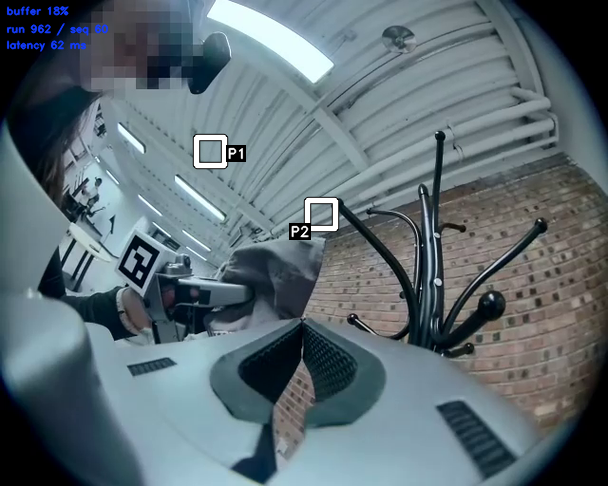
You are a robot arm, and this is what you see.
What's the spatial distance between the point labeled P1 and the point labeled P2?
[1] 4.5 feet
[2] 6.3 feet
2
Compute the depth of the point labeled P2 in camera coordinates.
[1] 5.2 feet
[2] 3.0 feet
1
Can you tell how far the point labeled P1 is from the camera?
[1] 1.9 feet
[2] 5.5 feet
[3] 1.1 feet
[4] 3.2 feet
2
